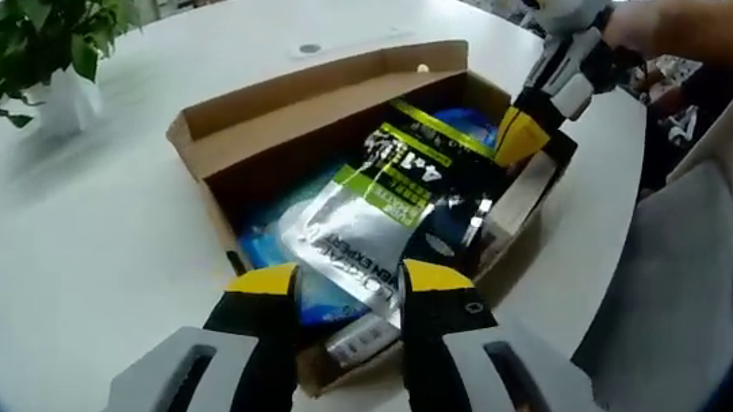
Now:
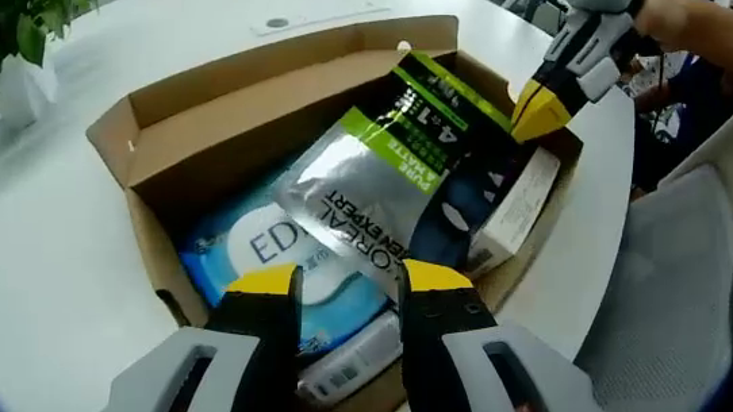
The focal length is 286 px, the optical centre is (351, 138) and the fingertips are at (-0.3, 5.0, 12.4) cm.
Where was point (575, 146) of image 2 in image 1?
[568, 148]
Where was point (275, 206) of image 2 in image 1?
[315, 199]
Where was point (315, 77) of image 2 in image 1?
[348, 97]
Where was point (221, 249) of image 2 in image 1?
[270, 235]
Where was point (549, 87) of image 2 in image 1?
[526, 111]
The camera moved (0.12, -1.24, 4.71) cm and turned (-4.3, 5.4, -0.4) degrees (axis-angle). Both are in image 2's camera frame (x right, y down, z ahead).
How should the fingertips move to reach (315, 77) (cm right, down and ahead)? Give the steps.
In image 1: (348, 97)
Lens distortion: small
Without the rotation = (348, 97) rotated by (4.3, -5.4, 0.4) degrees = (321, 74)
Disparity in x = 321 − 315 = 6 px, too small to triangulate
Estimated depth ≈ 25.3 cm
Right of the camera = (x − centre x) × depth / focal length = (315 − 351) × 25.3 / 286 = -3.2 cm
Down from the camera = (y − centre y) × depth / focal length = (77 − 138) × 25.3 / 286 = -5.4 cm
Offset = (right, down, depth) − fingertips = (-3.2, -5.4, 25.3) − (-0.3, 5.0, 12.4) = (-2.9, -10.4, 12.9) cm
Between the fingers? no
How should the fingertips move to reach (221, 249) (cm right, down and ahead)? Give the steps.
In image 1: (270, 235)
Lens distortion: too large to triangulate
Estimated depth ≈ 15.7 cm
Right of the camera ≈ -8.2 cm
Down from the camera ≈ 7.0 cm
Offset = (right, down, depth) − fingertips = (-8.2, 7.0, 15.7) − (-0.3, 5.0, 12.4) = (-7.9, 2.0, 3.3) cm
Between the fingers? no
